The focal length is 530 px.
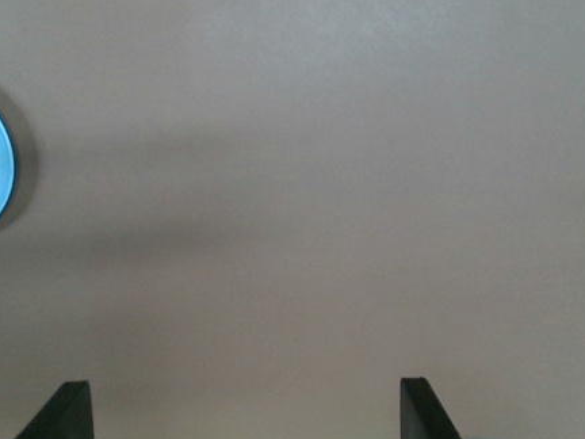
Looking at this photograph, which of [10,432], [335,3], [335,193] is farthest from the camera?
[10,432]

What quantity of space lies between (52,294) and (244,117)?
12.48 inches

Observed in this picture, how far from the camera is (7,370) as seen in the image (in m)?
0.654

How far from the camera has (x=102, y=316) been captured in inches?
25.21

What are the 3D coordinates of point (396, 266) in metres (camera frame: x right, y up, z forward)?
(0.125, -0.056, 0.640)

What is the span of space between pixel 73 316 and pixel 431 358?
448mm

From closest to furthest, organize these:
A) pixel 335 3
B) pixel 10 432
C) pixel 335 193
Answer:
pixel 335 3, pixel 335 193, pixel 10 432

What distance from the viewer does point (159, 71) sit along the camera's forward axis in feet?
1.851

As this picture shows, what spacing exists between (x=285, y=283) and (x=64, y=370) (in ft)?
0.981

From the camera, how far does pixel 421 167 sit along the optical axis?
607mm

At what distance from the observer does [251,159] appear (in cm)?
59.6

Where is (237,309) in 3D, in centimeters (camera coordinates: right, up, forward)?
(-6.7, -11.0, 64.6)

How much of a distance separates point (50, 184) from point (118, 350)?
220 mm

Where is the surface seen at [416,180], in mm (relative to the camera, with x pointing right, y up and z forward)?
(144, 45, 612)

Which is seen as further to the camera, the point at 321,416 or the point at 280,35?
the point at 321,416

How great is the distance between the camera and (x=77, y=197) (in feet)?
1.964

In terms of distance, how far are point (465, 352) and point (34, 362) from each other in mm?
542

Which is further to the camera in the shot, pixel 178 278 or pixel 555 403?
pixel 555 403

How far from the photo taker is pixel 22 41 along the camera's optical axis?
1.801 feet

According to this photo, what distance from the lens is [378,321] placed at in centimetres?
65.9

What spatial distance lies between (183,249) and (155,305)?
0.080 m

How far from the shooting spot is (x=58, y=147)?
582mm
